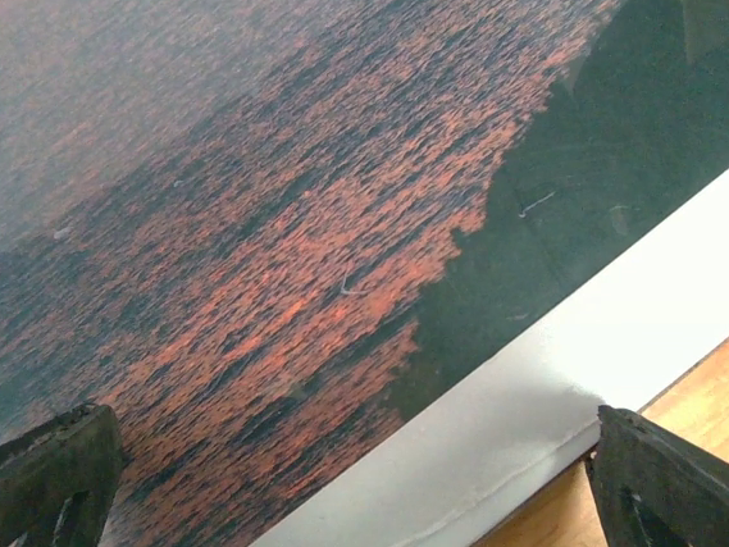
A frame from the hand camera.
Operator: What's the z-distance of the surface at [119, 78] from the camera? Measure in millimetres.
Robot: Close to 132 millimetres.
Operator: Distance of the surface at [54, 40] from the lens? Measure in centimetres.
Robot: It's about 13.3 centimetres away.
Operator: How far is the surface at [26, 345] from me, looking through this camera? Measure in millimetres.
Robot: 127 millimetres.
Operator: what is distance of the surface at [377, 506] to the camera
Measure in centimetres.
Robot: 11.8 centimetres from the camera.
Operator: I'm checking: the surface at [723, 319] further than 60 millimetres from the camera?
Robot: Yep
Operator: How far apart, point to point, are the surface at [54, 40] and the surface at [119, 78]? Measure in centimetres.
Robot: Estimated: 2.3 centimetres.
